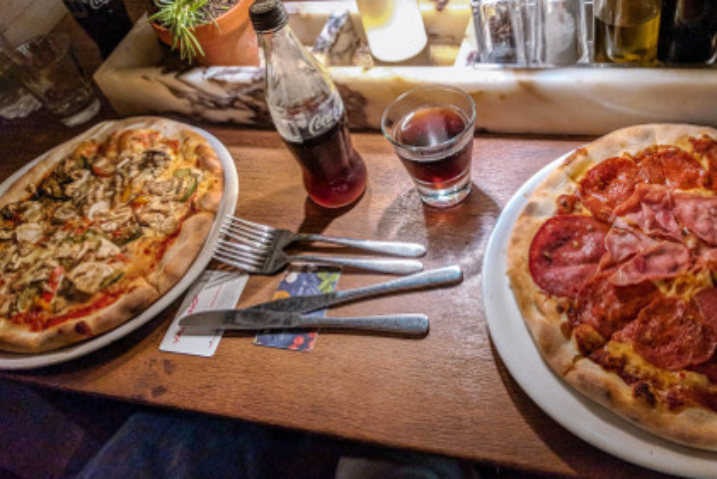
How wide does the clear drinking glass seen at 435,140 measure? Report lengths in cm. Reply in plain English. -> The clear drinking glass seen at 435,140 measures 7 centimetres across.
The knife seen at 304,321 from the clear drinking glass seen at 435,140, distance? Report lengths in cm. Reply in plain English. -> From the knife seen at 304,321 to the clear drinking glass seen at 435,140 it is 18 centimetres.
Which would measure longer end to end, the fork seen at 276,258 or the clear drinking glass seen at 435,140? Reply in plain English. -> The bigger of the two, the fork seen at 276,258 or the clear drinking glass seen at 435,140, is the fork.
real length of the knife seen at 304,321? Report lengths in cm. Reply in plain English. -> Taking its longest dimension, the knife seen at 304,321 measures about 19 centimetres.
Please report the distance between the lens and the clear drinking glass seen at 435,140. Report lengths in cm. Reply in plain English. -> The clear drinking glass seen at 435,140 has a depth from the camera of 66 centimetres.
